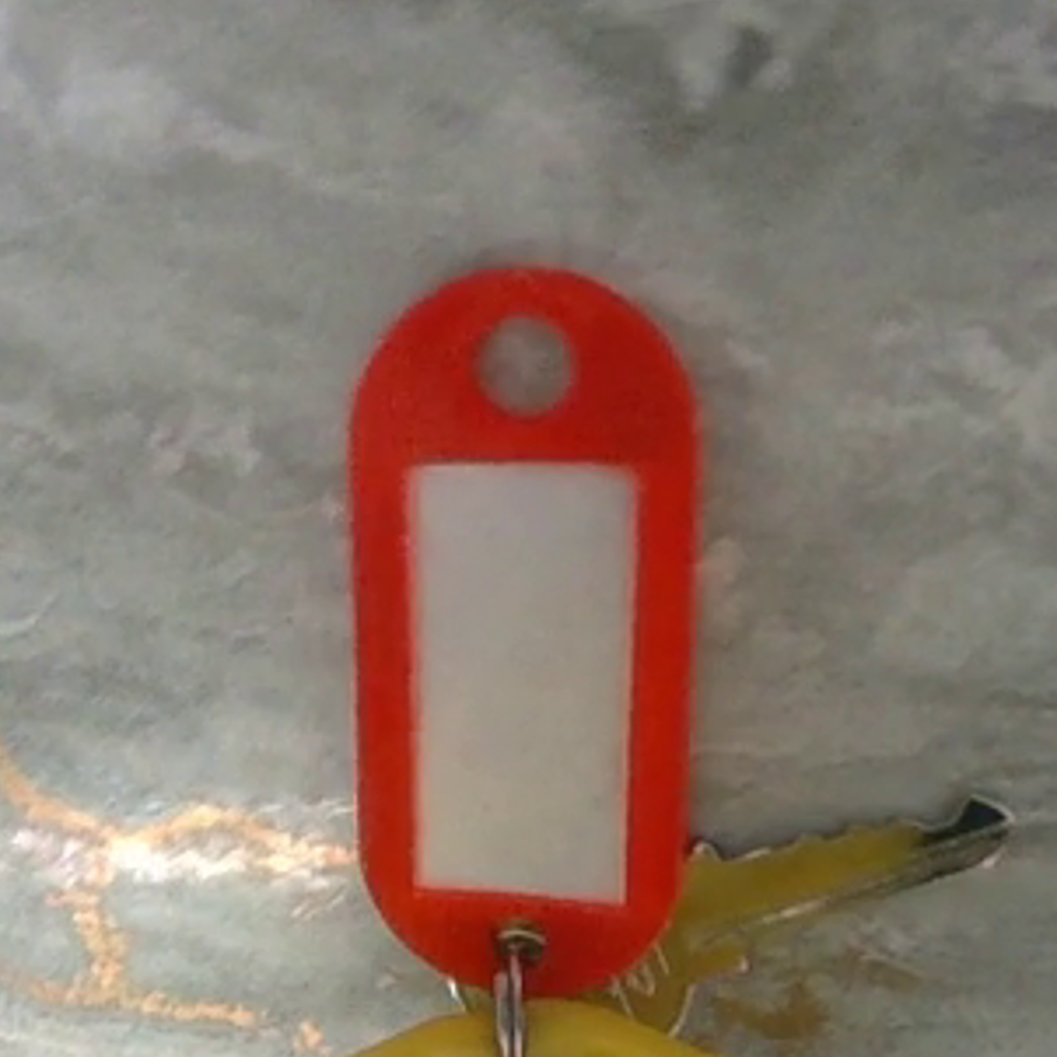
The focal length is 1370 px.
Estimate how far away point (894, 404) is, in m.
0.082
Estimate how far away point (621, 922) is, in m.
0.091
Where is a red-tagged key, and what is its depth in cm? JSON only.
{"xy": [519, 512], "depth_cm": 8.5}
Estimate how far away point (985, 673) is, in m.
0.086
